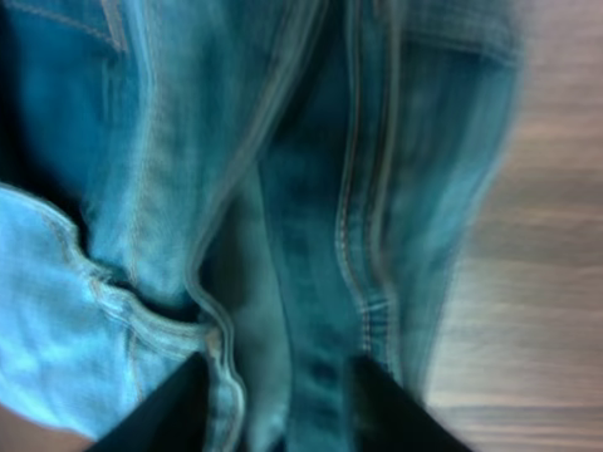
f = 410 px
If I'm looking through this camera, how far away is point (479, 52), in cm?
Around 13.2 centimeters.
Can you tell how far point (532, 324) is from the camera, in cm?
17.6 centimeters, roughly.
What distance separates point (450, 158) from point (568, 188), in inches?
1.7 inches or so.
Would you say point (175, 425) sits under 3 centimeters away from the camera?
no
